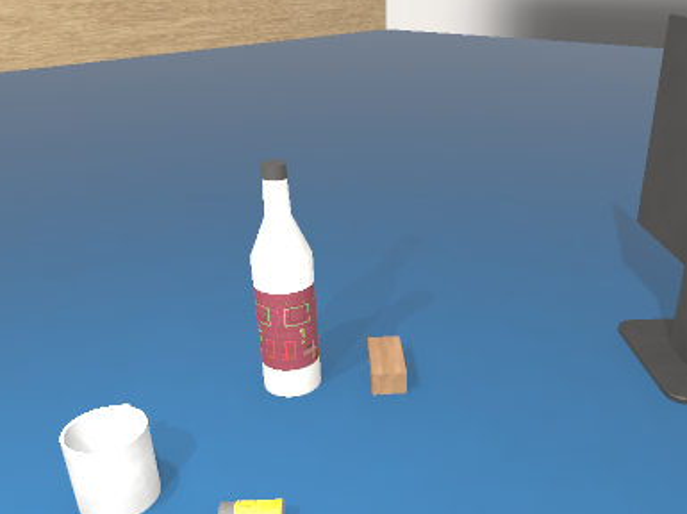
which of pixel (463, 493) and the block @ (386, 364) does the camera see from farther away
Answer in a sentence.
Between the block @ (386, 364) and pixel (463, 493), the one that lies farther from the camera is the block @ (386, 364).
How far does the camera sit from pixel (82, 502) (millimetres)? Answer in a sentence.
The estimated depth of pixel (82, 502) from the camera is 706 millimetres.
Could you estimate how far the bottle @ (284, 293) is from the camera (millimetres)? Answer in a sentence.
From where the picture was taken, the bottle @ (284, 293) is about 844 millimetres away.
